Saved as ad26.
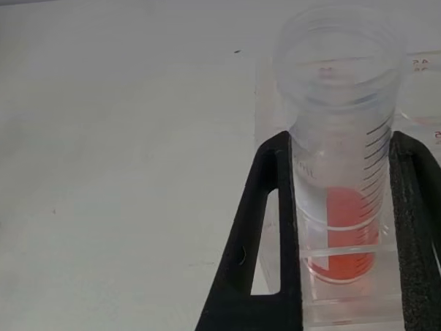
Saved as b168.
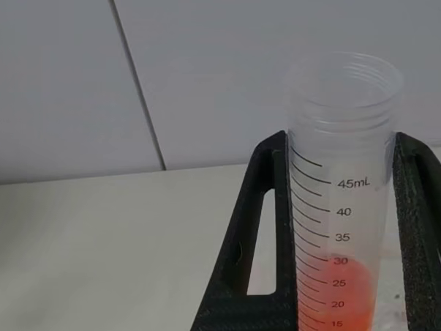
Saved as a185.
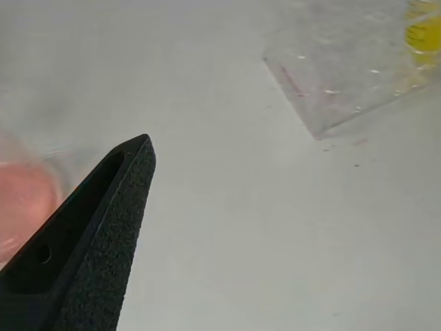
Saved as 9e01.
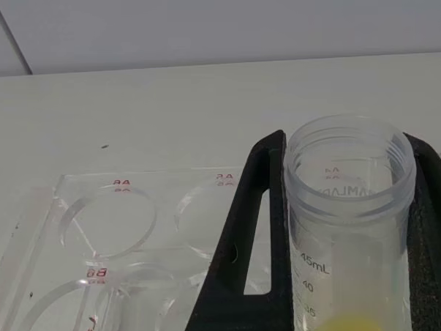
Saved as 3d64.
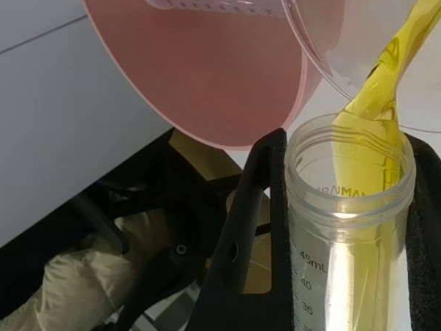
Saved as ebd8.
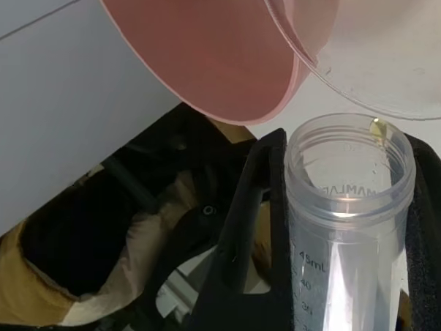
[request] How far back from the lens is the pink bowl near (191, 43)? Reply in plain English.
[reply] It's 11.5 inches away.
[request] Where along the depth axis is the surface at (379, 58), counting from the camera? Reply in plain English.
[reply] Around 10.2 inches.
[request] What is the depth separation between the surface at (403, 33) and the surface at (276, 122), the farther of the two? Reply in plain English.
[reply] Estimated 5.5 inches.
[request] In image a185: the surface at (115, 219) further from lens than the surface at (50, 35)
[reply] nope
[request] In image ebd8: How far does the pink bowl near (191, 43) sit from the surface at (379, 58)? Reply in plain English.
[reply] They're about 4.5 inches apart.
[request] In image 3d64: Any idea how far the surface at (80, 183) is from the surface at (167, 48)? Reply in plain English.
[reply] Roughly 19.7 inches in a straight line.
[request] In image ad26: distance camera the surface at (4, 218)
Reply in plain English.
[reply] Its depth is about 10.3 inches.
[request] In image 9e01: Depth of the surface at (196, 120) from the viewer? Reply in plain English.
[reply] 12.1 inches or so.
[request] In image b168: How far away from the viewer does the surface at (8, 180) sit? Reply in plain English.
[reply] 18.3 inches.
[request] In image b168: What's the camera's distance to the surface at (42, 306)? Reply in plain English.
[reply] Depth: 13.5 inches.
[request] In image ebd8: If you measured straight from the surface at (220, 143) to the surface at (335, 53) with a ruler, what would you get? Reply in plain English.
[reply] Approximately 38.4 inches.
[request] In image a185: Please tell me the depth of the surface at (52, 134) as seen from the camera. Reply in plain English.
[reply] Its depth is about 14.5 inches.
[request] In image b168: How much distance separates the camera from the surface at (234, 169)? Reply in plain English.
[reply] 16.7 inches or so.
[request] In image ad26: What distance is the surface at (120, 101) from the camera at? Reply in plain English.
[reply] 11.8 inches or so.
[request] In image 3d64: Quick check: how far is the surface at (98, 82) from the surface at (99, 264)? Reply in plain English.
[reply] I get 26.2 inches.
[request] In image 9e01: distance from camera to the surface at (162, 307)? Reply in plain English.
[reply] Somewhere near 8.6 inches.
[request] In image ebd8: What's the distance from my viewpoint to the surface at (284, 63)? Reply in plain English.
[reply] Looks like 10.4 inches.
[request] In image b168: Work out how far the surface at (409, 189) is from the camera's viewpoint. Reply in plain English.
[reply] The surface at (409, 189) sits about 4.0 inches away.
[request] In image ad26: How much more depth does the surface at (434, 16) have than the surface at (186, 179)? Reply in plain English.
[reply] The surface at (434, 16) is farther by 1.6 inches.
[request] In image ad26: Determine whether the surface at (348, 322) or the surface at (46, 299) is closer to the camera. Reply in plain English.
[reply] The surface at (348, 322) is closer.
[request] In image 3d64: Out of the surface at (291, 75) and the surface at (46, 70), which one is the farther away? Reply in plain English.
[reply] The surface at (46, 70) is further away.
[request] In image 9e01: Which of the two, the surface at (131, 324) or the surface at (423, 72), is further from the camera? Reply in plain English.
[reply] The more distant is the surface at (423, 72).
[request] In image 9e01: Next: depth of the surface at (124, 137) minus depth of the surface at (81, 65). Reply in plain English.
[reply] Roughly -2.3 inches.
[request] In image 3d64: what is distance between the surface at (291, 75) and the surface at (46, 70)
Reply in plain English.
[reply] Just about 10.9 inches.
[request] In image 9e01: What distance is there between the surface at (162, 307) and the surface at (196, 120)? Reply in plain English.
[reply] About 5.1 inches.
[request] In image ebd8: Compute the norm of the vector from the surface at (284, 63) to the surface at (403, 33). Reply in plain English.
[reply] They're about 2.6 inches apart.
